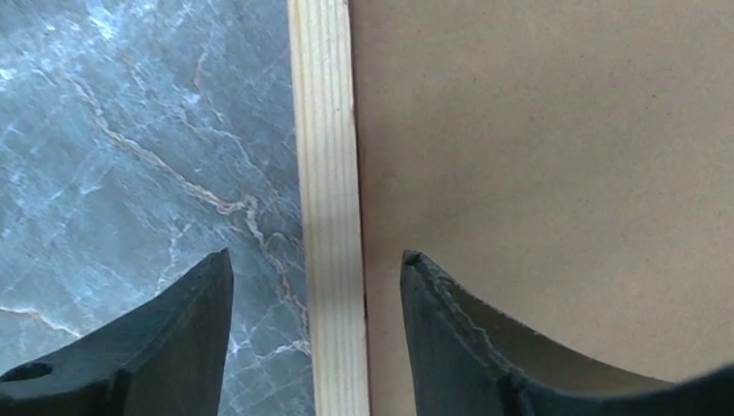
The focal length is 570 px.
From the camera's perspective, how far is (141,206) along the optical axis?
0.16 meters

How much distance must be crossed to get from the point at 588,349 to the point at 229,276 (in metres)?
0.12

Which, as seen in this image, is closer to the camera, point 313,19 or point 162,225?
point 313,19

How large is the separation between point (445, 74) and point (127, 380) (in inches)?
4.75

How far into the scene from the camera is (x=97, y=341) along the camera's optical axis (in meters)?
0.08

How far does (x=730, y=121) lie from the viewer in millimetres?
176

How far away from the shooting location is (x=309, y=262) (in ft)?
0.52

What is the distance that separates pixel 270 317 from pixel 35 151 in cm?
8.4

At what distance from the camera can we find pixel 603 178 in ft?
0.58

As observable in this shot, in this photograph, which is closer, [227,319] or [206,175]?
[227,319]

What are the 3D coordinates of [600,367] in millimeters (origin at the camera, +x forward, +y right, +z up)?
(79, 31, -21)

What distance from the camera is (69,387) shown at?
6.0 centimetres

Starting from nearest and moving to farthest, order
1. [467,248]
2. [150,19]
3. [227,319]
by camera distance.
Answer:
[227,319] < [150,19] < [467,248]

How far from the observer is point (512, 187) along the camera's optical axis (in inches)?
6.76

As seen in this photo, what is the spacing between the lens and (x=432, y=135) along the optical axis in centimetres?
16.4

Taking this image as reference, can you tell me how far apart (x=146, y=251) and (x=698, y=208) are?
168 millimetres

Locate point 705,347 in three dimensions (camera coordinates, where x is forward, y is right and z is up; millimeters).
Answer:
(194, 109, -45)

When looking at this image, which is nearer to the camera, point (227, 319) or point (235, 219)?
point (227, 319)

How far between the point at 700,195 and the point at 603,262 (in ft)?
0.12

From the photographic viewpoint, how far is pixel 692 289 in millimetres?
189

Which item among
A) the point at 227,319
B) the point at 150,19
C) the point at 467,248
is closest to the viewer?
the point at 227,319

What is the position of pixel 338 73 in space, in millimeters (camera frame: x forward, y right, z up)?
(149, -8, 35)
